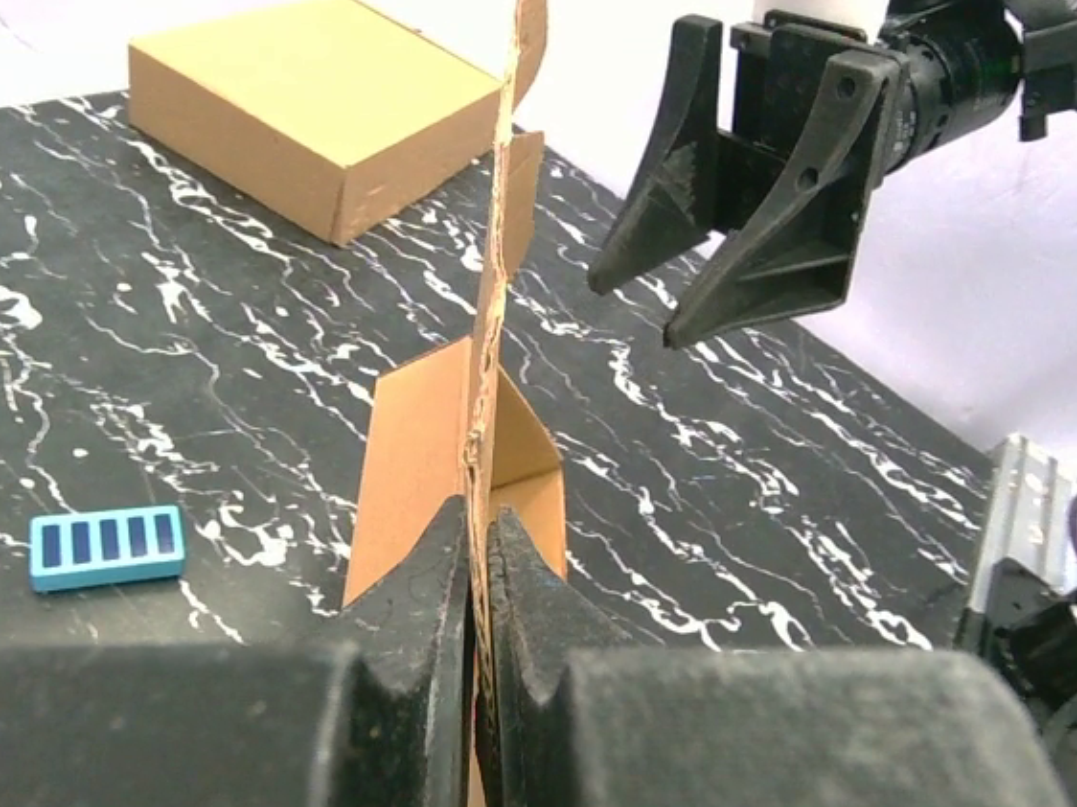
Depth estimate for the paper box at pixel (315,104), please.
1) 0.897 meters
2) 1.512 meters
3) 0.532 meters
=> 3
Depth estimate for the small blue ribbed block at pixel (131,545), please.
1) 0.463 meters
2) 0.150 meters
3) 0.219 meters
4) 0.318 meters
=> 4
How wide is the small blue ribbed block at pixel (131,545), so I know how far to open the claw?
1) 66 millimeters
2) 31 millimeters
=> 2
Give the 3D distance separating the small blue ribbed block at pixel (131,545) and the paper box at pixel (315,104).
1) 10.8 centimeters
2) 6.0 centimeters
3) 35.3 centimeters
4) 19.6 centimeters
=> 3
